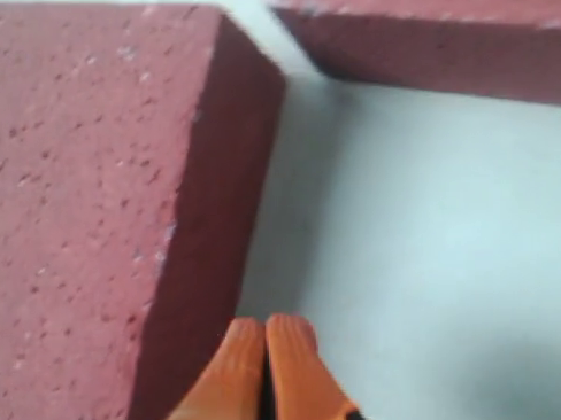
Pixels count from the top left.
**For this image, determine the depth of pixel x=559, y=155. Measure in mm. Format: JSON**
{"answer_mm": 154}

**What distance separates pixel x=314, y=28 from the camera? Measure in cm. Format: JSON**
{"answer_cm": 14}

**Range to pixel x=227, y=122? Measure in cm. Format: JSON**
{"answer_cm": 15}

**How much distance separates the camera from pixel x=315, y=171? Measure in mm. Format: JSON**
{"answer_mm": 178}

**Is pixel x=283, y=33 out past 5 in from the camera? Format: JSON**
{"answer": true}

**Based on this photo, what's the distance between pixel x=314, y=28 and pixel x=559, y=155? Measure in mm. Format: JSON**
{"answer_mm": 74}

